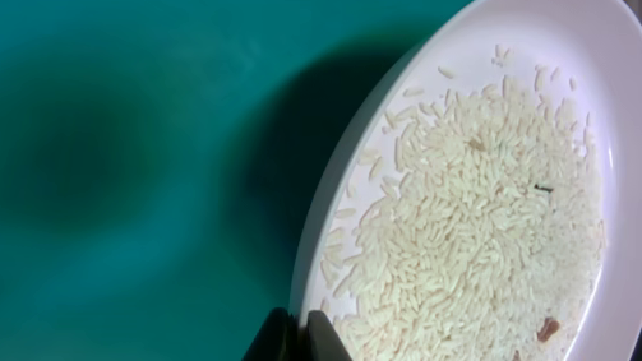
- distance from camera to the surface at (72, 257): 127 mm
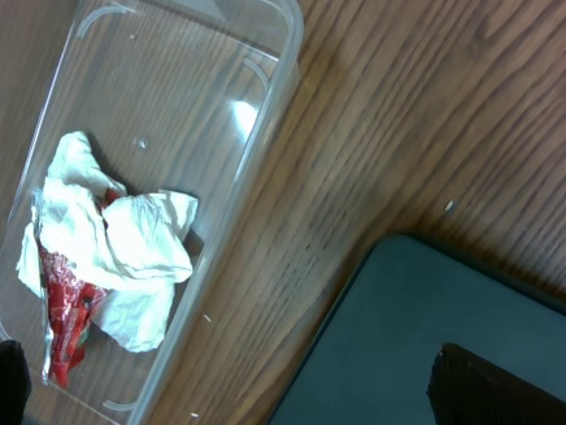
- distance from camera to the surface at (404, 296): 260 mm
